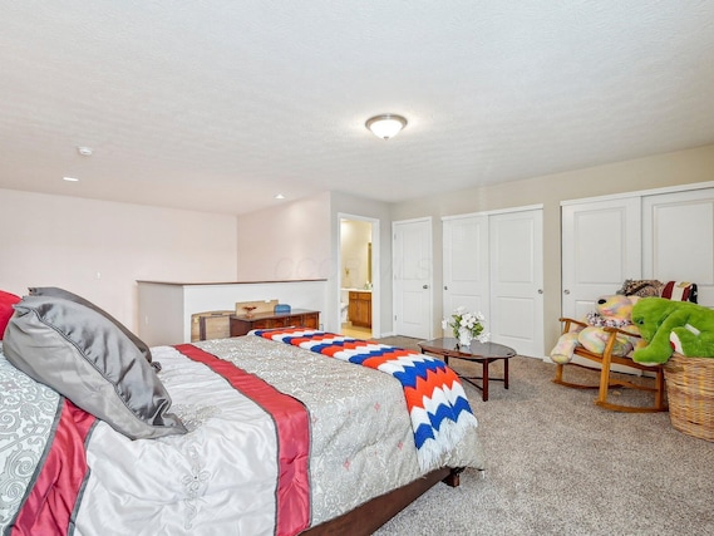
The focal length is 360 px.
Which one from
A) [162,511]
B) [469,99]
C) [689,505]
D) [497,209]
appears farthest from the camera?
[497,209]

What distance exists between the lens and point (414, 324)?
607cm

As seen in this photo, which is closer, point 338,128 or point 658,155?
point 338,128

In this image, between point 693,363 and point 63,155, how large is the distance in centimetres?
578

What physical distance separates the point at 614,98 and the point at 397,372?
252cm

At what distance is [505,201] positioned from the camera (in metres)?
4.98

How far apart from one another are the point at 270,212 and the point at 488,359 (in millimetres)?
4857

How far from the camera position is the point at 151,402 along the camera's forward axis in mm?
1160

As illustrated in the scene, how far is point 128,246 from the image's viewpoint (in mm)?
6291

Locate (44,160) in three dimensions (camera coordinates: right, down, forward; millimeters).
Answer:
(-3346, -1155, 3834)

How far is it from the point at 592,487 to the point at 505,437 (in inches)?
23.8

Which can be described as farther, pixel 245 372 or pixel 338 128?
pixel 338 128

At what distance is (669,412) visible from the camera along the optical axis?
9.33 feet

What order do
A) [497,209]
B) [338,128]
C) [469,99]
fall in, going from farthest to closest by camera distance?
[497,209] > [338,128] > [469,99]

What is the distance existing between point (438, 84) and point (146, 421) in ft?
7.99

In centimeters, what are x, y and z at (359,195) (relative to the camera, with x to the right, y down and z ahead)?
(4, -115, 570)

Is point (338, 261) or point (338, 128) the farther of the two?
point (338, 261)

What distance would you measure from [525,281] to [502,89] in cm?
301

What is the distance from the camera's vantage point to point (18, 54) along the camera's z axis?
2.01 meters

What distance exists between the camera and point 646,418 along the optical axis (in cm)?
283

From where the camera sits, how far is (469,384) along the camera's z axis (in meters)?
3.63

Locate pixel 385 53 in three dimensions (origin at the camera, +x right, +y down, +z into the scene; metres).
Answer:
(0.16, -1.22, 2.06)

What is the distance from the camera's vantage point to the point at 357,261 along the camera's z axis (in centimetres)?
841
